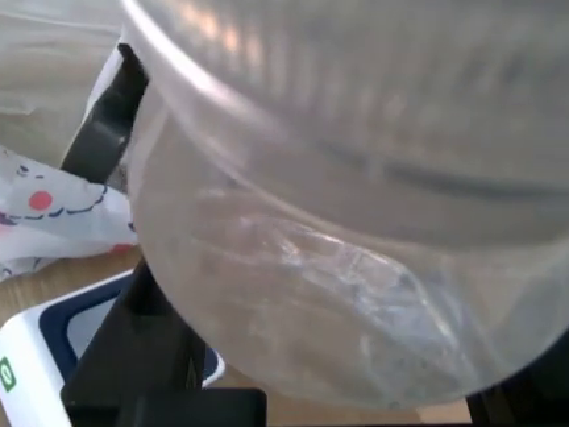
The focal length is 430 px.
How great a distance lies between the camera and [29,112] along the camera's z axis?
0.379 metres

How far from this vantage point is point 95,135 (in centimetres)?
31.4

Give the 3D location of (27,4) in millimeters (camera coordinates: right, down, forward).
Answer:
(-224, -182, 365)

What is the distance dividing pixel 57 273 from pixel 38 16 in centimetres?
23.1

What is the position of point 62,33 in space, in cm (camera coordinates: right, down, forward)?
(-20.7, -16.8, 39.3)

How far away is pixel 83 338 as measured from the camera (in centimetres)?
25.1

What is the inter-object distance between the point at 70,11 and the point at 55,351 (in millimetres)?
317

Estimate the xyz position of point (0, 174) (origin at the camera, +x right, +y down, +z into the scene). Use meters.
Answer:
(-0.176, -0.024, 0.262)

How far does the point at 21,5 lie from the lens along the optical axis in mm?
361

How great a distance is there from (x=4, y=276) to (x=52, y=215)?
0.175 feet

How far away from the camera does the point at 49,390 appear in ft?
0.751

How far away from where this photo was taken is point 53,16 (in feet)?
1.252

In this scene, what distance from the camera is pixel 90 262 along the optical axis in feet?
1.122

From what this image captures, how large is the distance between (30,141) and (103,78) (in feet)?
0.319

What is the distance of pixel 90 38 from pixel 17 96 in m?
0.089

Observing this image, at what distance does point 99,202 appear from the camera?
0.307 meters

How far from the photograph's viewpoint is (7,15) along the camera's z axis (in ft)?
1.155

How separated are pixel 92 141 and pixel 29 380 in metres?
0.167
